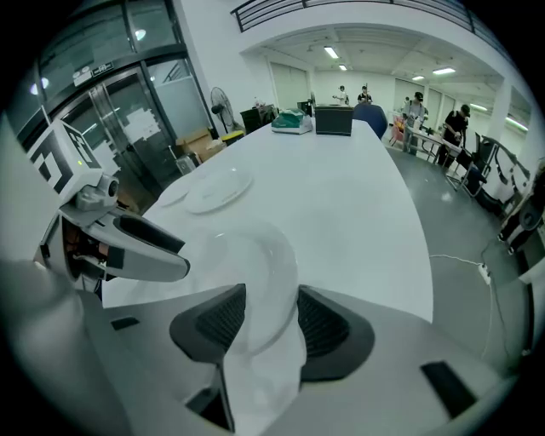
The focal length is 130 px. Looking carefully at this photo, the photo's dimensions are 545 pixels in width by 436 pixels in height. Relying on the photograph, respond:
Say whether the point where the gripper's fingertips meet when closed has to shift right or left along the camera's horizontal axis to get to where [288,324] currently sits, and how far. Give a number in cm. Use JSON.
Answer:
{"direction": "right", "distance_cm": 2.1}

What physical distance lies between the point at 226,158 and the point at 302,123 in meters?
0.301

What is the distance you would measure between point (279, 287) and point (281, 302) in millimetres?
13

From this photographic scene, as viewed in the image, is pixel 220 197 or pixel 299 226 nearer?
pixel 299 226

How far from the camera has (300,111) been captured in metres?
0.401

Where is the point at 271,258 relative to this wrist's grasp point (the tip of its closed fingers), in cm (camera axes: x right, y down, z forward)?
(0.6, -1.8, 1.3)

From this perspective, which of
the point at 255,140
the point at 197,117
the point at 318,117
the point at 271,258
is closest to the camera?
the point at 271,258

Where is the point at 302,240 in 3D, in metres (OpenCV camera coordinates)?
(0.034, 0.021, 0.141)

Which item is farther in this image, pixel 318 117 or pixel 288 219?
pixel 318 117

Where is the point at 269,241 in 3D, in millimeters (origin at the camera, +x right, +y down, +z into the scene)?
(-3, 19, 127)

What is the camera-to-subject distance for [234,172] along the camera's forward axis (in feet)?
0.948

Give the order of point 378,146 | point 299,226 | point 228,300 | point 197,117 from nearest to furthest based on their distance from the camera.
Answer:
point 228,300 < point 299,226 < point 378,146 < point 197,117

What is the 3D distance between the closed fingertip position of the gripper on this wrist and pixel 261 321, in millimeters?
36

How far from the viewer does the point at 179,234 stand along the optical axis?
7.29 inches

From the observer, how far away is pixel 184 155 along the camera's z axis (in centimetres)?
159.6

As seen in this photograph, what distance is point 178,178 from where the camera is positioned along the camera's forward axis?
2.072 meters

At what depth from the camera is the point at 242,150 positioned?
0.416 metres

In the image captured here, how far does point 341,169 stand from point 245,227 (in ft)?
0.697

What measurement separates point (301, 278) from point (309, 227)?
6.3 cm

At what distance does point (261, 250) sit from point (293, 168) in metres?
0.200

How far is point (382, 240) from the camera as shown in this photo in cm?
11.9

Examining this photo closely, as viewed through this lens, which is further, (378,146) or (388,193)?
(378,146)

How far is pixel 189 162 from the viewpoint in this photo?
5.150 ft

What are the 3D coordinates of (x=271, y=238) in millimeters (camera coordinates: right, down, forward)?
(-1, 17, 127)

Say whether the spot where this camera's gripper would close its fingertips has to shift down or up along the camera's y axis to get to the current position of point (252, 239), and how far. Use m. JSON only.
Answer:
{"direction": "up", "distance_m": 0.035}

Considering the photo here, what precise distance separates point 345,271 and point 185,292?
0.551 ft

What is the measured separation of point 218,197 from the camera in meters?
0.229
